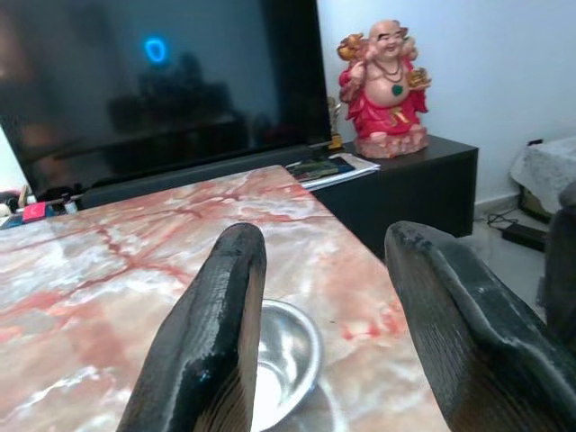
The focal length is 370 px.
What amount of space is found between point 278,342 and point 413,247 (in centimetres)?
22.0

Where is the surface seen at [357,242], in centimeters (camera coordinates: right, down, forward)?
(8.5, 3.8, 42.9)

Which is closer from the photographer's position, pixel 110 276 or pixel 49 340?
pixel 49 340

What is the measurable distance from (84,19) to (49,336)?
931 mm

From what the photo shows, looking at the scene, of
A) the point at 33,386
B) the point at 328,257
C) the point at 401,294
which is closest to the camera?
the point at 401,294

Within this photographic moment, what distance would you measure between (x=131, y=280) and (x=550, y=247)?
0.919 meters

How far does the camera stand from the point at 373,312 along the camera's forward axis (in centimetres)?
31.2

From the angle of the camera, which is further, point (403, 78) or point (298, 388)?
point (403, 78)

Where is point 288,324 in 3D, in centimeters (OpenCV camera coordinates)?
(0.2, 8.7, 27.4)

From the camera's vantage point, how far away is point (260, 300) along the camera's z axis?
82mm

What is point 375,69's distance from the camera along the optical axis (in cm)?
121.0

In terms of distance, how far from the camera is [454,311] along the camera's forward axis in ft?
0.209

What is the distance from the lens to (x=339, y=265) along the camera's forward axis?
15.37 inches

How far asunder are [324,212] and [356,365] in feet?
0.950

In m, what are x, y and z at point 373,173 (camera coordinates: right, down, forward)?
(0.262, -0.114, 1.090)

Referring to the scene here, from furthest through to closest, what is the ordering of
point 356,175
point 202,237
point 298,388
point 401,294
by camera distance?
point 356,175 > point 202,237 > point 298,388 > point 401,294

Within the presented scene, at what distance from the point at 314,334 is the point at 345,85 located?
1.111 m

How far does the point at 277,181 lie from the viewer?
71.7 cm

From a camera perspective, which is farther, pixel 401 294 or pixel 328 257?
pixel 328 257

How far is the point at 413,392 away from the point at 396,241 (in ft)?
0.621

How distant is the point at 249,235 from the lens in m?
0.087

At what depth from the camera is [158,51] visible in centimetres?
105.3

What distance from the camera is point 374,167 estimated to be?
1102 mm
